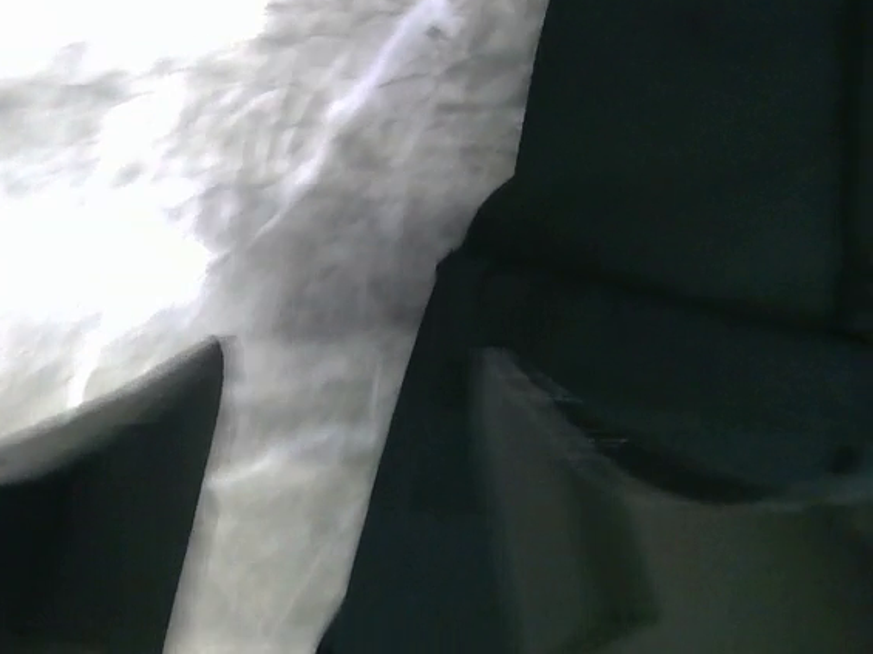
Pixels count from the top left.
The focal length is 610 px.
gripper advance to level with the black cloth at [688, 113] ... 5.7 centimeters
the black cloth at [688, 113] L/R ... right
